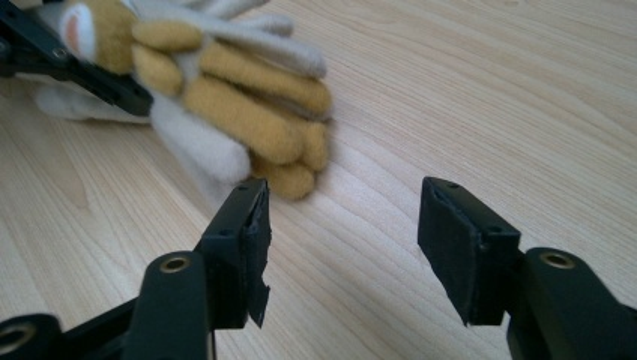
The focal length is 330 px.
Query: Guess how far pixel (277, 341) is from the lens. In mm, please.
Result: 140 millimeters
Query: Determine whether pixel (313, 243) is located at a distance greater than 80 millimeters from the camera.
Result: yep
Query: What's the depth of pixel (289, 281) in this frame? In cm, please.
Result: 15.3 centimeters
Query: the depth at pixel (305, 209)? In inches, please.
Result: 6.7 inches
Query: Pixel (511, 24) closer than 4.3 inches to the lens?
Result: nope
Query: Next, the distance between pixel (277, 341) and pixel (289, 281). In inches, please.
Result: 1.0 inches
